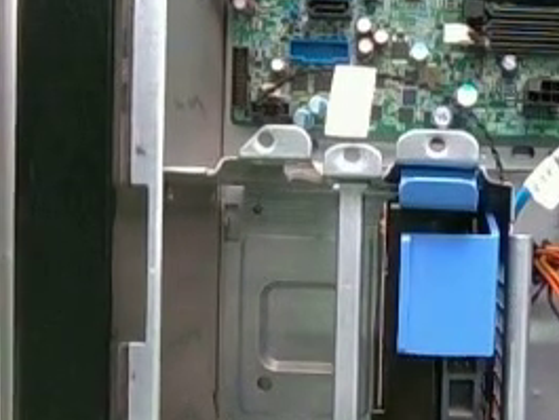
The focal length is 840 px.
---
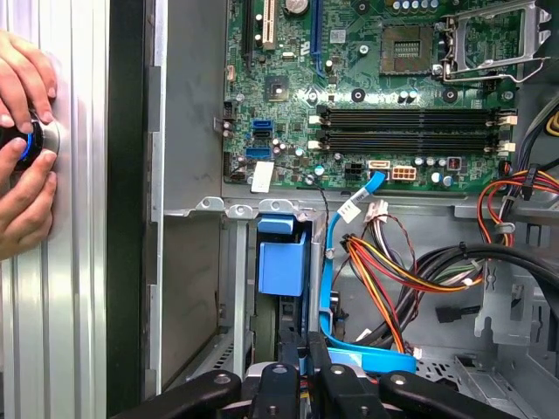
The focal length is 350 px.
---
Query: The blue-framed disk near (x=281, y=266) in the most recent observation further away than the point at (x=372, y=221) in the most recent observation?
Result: no
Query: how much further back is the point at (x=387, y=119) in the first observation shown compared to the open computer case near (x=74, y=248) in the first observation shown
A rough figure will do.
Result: around 15 cm
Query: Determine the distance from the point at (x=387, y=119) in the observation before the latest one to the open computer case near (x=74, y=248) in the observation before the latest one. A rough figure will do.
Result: around 17 cm
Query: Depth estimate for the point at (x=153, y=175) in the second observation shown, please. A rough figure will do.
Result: around 17 cm
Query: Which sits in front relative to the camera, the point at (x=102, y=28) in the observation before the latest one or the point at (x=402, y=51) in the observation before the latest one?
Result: the point at (x=102, y=28) in the observation before the latest one
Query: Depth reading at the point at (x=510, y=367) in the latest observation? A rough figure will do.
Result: around 27 cm
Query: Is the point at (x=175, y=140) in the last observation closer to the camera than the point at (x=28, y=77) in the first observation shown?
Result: no
